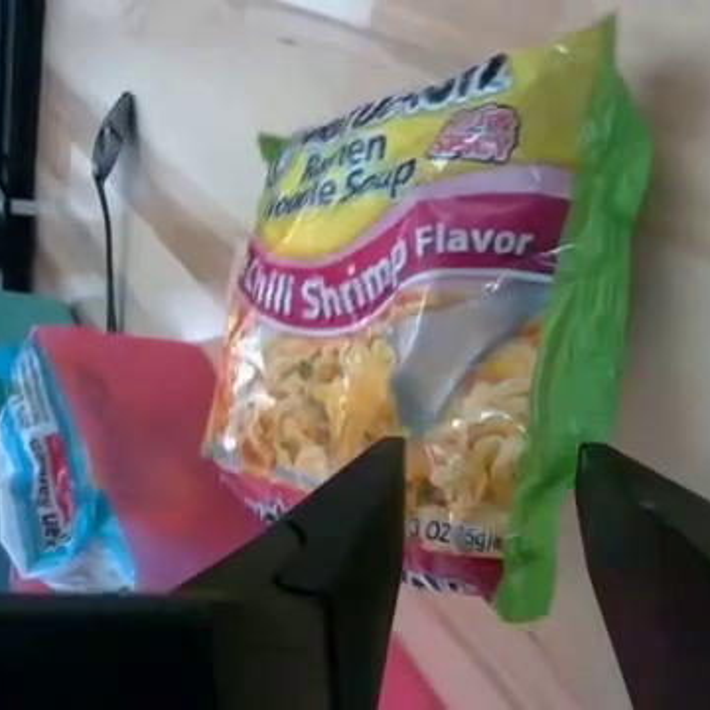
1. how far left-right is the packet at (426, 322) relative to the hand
About 1.2 cm left.
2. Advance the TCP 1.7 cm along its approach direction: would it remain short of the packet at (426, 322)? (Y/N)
Y
